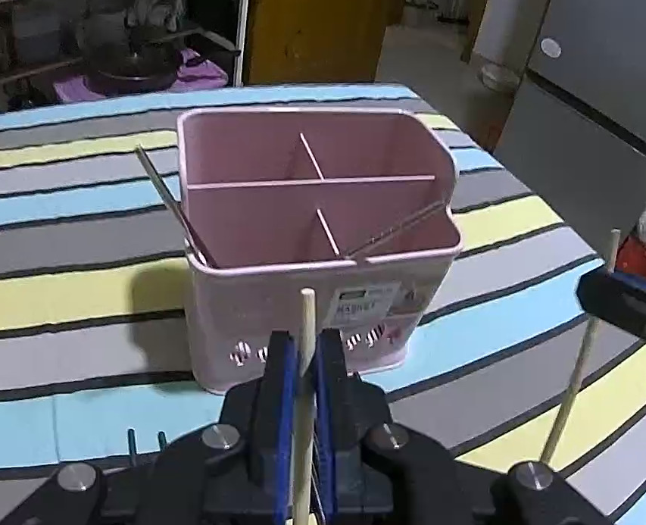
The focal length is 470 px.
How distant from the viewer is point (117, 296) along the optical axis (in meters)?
0.308

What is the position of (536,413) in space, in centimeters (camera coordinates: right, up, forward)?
(15.3, -11.0, 29.8)

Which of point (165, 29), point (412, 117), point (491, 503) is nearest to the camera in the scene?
point (491, 503)

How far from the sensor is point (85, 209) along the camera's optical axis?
35.8 cm

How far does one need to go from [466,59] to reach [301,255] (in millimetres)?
3126

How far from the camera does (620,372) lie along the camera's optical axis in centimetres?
32.9

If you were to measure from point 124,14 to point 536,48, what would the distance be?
1303 millimetres

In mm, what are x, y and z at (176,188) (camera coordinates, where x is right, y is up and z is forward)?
(-130, 65, 396)

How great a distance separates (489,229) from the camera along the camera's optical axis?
428 mm

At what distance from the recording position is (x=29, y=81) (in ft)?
4.015

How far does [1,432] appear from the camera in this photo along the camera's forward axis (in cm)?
21.9

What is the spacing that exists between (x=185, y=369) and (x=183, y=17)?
5.238 ft

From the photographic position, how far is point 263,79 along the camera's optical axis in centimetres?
167.6

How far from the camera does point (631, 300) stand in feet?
0.486

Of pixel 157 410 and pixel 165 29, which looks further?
pixel 165 29

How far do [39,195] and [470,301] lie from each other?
0.382 metres

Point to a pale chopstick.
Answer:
[303,461]

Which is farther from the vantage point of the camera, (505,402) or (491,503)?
(505,402)
